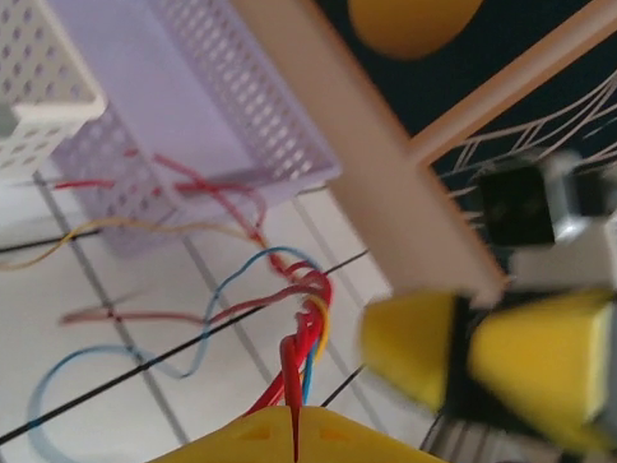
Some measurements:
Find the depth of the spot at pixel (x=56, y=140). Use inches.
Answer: Around 12.1 in.
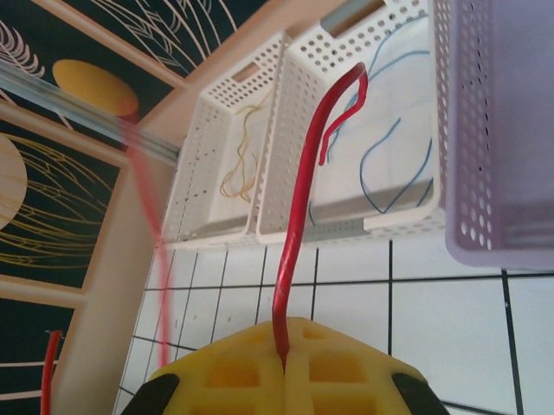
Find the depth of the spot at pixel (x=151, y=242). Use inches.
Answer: Around 34.1 in.
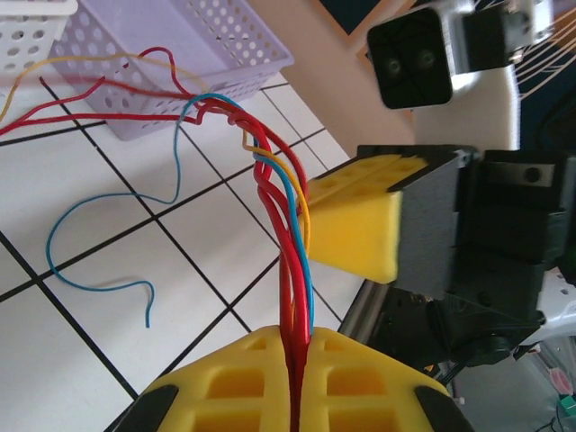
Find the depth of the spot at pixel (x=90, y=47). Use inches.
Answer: Around 11.0 in.
